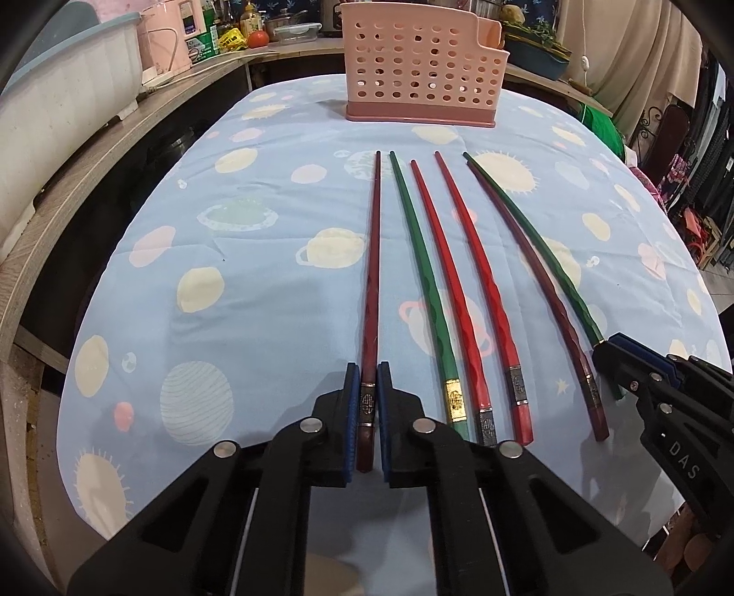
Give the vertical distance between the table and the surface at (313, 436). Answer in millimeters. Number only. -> 46
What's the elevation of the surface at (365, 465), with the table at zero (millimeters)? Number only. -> 0
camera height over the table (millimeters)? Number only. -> 129
